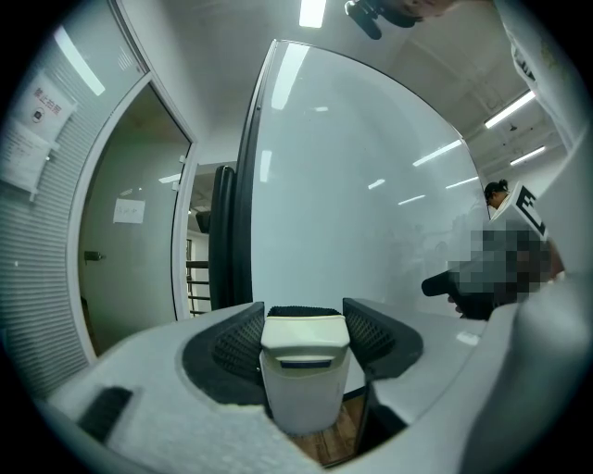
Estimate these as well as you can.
the point at (x=180, y=218) depth value: 1149mm.
greater camera distance (the point at (x=398, y=228), the point at (x=239, y=207)): The point at (x=398, y=228).
distance the point at (x=180, y=218) to the point at (x=264, y=229): 1542mm.
nearest pick (the point at (x=177, y=246), the point at (x=264, y=229)): The point at (x=264, y=229).
camera-to-point at (x=225, y=303) distance: 115mm.
the point at (x=301, y=258) observed depth: 145mm.
